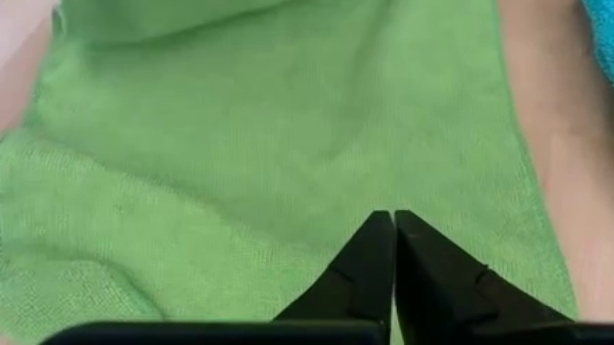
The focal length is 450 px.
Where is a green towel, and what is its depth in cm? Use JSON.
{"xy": [255, 111], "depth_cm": 25.5}
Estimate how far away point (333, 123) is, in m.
0.26
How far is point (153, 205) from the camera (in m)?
0.23
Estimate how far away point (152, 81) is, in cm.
26.0
